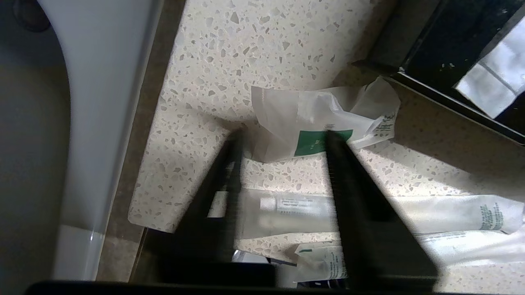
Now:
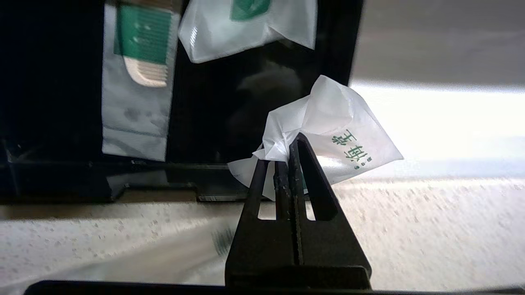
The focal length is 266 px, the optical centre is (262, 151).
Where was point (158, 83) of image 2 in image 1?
out of view
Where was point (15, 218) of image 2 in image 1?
hidden
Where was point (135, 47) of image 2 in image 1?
out of view
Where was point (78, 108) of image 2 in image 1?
[462, 23]
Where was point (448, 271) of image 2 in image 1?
out of view
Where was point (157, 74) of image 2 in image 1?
out of view
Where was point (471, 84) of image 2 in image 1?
out of view
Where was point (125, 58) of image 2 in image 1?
out of view
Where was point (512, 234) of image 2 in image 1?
out of view
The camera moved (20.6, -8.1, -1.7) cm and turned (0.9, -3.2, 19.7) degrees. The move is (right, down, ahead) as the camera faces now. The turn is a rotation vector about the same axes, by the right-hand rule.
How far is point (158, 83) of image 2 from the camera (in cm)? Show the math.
Match in image 1: out of view, so can't triangulate
Depth ≈ 16.2 cm
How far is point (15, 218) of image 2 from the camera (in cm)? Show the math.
Match in image 1: hidden, so can't triangulate
Depth ≈ 18.6 cm
